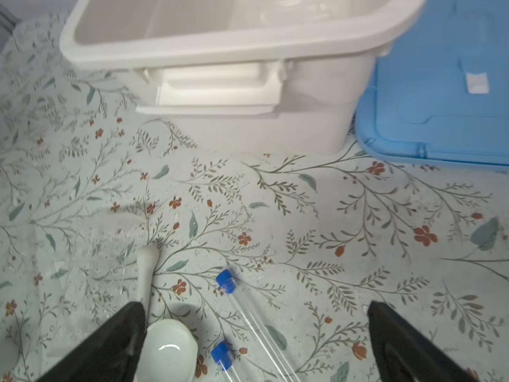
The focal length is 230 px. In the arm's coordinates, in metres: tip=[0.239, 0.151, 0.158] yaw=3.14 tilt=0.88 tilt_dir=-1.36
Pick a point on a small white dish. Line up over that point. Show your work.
Small white dish: at (167, 360)
Where the gripper would land: (293, 296)
Offset right in the image ≈ -0.130 m
Offset up in the image ≈ -0.056 m
Image right, in the arm's axes = (cos(yaw), sin(yaw)) = (cos(3.14), sin(3.14)) = (-1.000, 0.002)
Image up, in the arm's axes = (-sin(yaw), cos(yaw)) = (-0.002, -1.000)
Move = offset right * image right + offset up * image up = -0.130 * (-1.000, 0.002) + (-0.056) * (-0.002, -1.000) = (0.130, 0.056) m
Target = tip + move = (0.239, 0.151) + (0.130, 0.056) = (0.369, 0.207) m
Distance to move = sqrt(0.130^2 + 0.056^2) = 0.142 m
Lined up already (within 0.02 m)? 0.142 >= 0.02, so no
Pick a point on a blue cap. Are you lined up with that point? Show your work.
Blue cap: at (221, 356)
Where the gripper would land: (293, 296)
Offset right in the image ≈ -0.068 m
Offset up in the image ≈ -0.048 m
Image right, in the arm's axes = (cos(yaw), sin(yaw)) = (cos(3.14), sin(3.14)) = (-1.000, 0.002)
Image up, in the arm's axes = (-sin(yaw), cos(yaw)) = (-0.002, -1.000)
Move = offset right * image right + offset up * image up = -0.068 * (-1.000, 0.002) + (-0.048) * (-0.002, -1.000) = (0.068, 0.048) m
Target = tip + move = (0.239, 0.151) + (0.068, 0.048) = (0.307, 0.199) m
Distance to move = sqrt(0.068^2 + 0.048^2) = 0.083 m
Lined up (within 0.02 m)? 0.083 >= 0.02, so no
